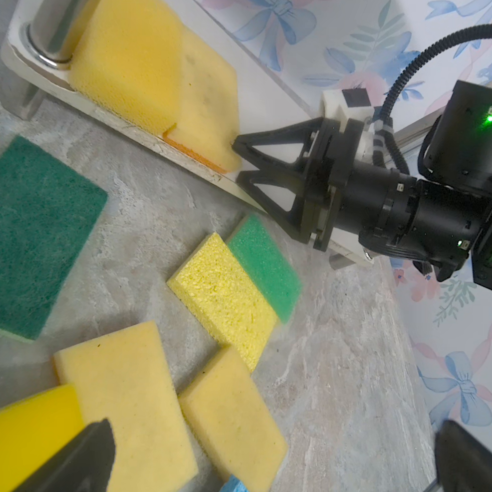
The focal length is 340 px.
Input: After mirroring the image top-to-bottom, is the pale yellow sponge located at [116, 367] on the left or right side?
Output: left
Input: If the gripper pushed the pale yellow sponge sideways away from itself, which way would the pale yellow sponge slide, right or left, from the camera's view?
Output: left
